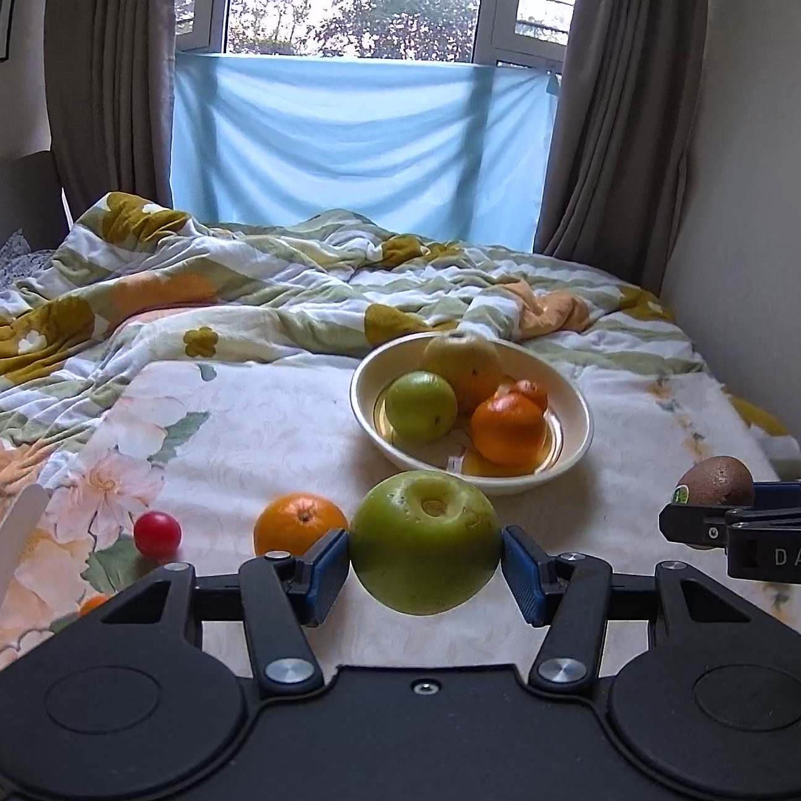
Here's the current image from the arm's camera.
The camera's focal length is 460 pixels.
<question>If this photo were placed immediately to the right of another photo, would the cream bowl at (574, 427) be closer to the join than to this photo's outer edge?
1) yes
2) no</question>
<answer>2) no</answer>
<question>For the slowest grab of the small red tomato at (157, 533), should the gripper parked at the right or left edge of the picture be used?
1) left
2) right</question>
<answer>2) right</answer>
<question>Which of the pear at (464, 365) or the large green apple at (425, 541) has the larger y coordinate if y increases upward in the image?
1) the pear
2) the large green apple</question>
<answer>1) the pear</answer>
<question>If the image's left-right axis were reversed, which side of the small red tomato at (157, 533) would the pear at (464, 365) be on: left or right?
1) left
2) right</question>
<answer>1) left</answer>
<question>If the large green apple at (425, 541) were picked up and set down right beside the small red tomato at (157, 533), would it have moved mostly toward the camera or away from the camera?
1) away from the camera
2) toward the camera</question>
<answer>1) away from the camera</answer>
